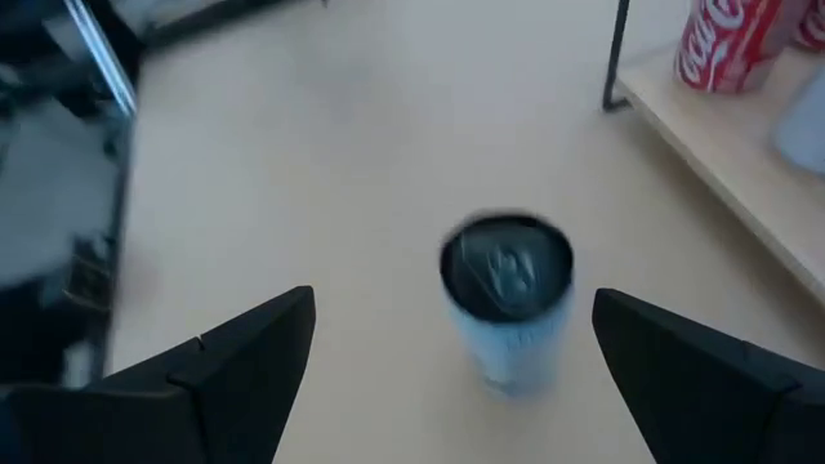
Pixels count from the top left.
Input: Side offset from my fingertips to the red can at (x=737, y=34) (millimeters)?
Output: Approximately 208 millimeters right.
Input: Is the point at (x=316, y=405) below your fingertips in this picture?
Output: Yes.
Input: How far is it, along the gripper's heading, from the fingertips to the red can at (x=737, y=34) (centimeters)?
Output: About 21.5 centimeters.
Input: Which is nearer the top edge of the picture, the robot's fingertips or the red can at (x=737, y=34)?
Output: The red can at (x=737, y=34) is nearer the top of the picture than the robot's fingertips.
